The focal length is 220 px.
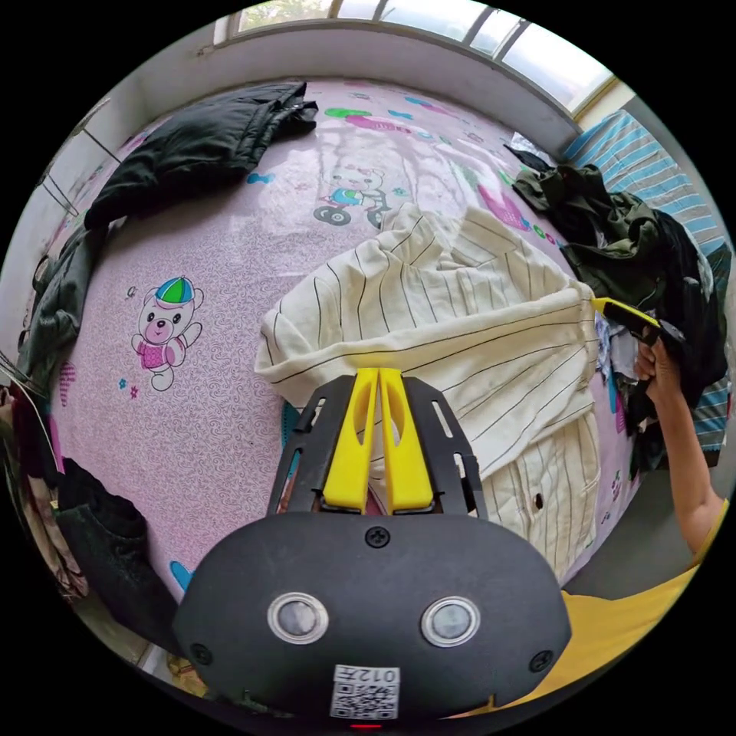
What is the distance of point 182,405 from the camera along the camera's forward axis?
0.167 metres

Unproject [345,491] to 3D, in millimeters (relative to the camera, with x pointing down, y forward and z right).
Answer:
(38, 64, -8)

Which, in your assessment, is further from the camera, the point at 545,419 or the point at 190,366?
the point at 545,419

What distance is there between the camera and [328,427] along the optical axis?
85mm

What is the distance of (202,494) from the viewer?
0.521 ft

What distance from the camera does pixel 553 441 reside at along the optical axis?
22.9cm

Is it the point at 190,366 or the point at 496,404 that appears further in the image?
the point at 496,404

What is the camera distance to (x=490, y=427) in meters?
0.206

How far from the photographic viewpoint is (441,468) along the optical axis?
70 mm

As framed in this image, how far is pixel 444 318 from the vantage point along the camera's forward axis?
227 mm

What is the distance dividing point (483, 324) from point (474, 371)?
5.0cm

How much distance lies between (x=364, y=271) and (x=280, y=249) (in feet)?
0.380

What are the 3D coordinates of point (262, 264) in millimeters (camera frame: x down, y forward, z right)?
(-123, 204, -121)

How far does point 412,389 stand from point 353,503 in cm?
6.1

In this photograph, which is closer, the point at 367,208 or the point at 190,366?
the point at 190,366

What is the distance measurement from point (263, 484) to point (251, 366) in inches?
4.46

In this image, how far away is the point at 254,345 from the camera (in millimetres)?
192

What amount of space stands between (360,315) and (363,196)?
0.665ft

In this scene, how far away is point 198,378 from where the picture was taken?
0.174 metres

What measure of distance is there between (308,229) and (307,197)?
0.068 metres

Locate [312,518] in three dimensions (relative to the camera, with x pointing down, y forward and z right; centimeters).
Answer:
(4.0, 5.0, -1.6)
